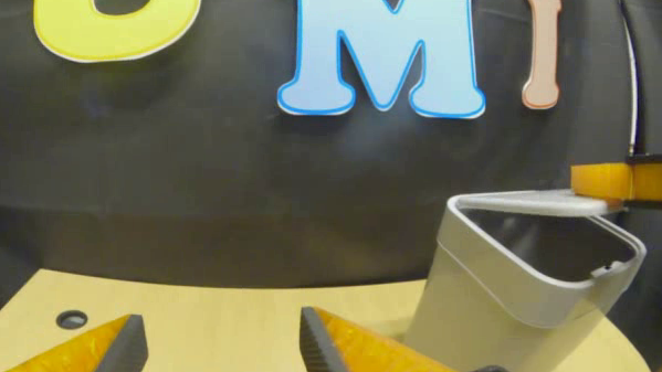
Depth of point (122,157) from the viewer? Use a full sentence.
Seen from the camera, point (122,157) lies at a depth of 495 mm.
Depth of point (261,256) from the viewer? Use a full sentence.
Seen from the camera, point (261,256) lies at a depth of 625 mm.
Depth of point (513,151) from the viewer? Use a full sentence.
Seen from the camera, point (513,151) lies at a depth of 650 mm.
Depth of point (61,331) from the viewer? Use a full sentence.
Seen from the camera, point (61,331) lies at a depth of 417 mm.
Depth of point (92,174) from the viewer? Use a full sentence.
Seen from the camera, point (92,174) lies at a depth of 490 mm.
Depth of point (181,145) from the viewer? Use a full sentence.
Seen from the camera, point (181,145) lies at a depth of 515 mm.
